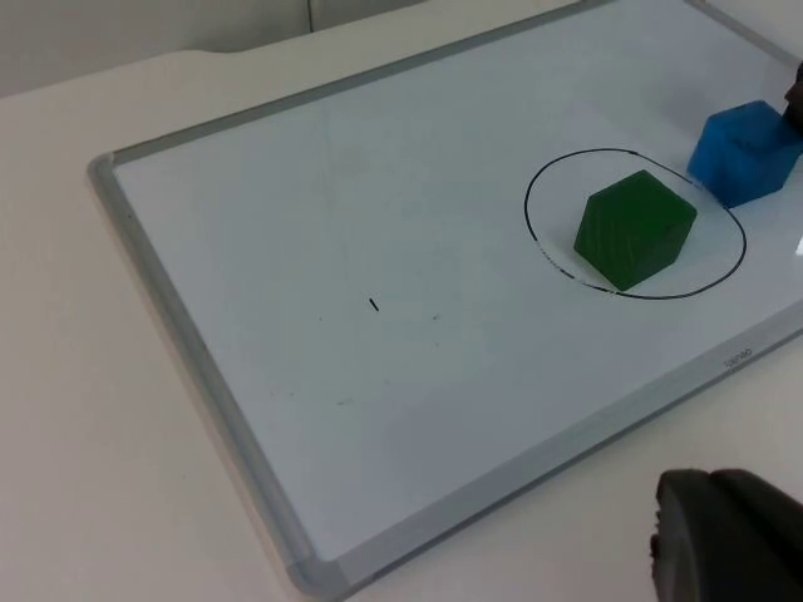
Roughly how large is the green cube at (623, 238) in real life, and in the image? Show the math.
Real size ≈ 6.8 cm
Opposite edges: (596, 269), (668, 189)
Size in the image = √((668 − 596)² + (269 − 189)²) = 108 px
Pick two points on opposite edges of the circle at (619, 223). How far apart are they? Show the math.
Real size ≈ 15.7 cm
Opposite edges: (531, 179), (729, 278)
Size in the image = √((729 − 531)² + (278 − 179)²) = 221 px
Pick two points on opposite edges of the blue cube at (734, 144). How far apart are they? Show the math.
Real size ≈ 7.6 cm
Opposite edges: (708, 119), (781, 188)
Size in the image = √((781 − 708)² + (188 − 119)²) = 100 px
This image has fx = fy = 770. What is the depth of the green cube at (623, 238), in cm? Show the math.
Depth = focal length × real size / size in the image = 770 × 6.8 / 108 = 48.5 cm
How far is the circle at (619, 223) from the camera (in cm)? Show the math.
Depth = focal length × real size / size in the image = 770 × 15.7 / 221 = 54.7 cm
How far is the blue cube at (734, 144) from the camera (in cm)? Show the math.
Depth = focal length × real size / size in the image = 770 × 7.6 / 100 = 58.5 cm
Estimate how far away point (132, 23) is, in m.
0.677
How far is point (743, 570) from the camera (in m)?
0.087
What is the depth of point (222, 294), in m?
0.510
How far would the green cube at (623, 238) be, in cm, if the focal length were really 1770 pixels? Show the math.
Depth = focal length × real size / size in the image = 1770 × 6.8 / 108 = 111.4 cm
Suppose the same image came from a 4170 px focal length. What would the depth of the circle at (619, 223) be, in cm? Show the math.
Depth = focal length × real size / size in the image = 4170 × 15.7 / 221 = 296.2 cm
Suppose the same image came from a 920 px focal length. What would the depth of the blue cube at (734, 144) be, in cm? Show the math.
Depth = focal length × real size / size in the image = 920 × 7.6 / 100 = 69.9 cm
